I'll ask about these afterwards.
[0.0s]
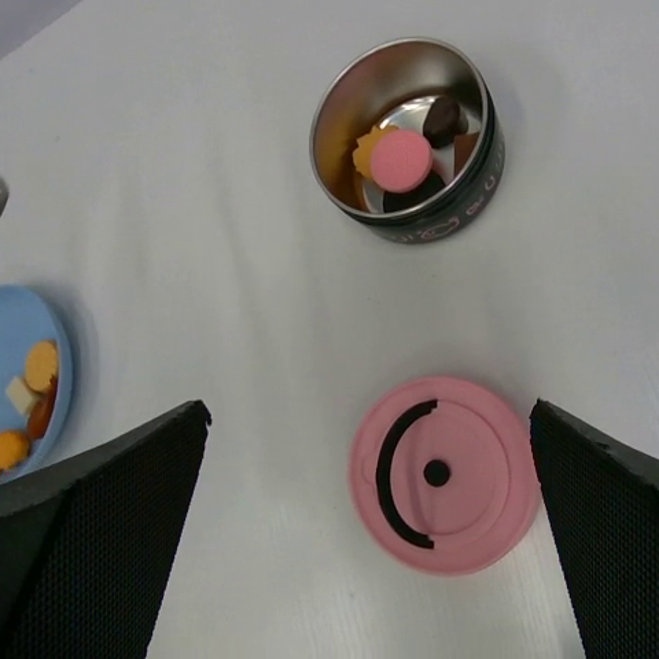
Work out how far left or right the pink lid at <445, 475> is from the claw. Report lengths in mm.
right 46
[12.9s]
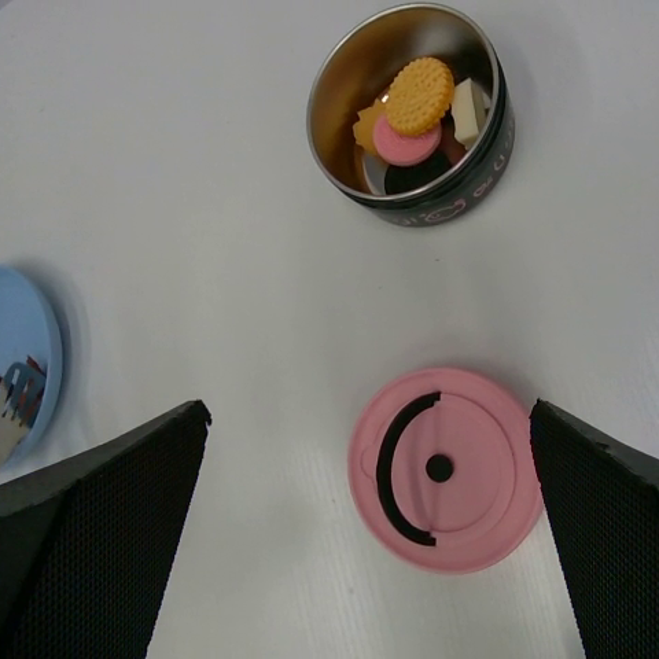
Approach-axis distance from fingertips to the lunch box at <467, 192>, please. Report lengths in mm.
188
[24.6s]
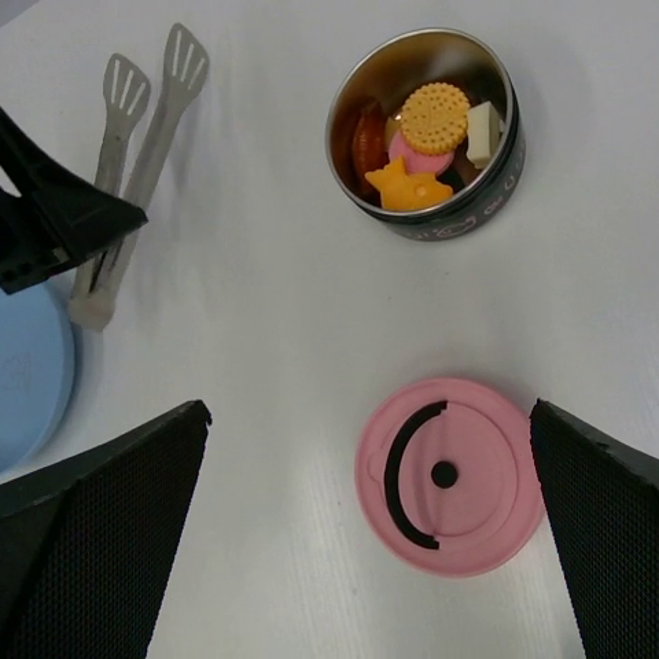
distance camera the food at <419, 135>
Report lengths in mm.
344
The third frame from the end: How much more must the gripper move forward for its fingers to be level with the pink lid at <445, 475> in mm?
66
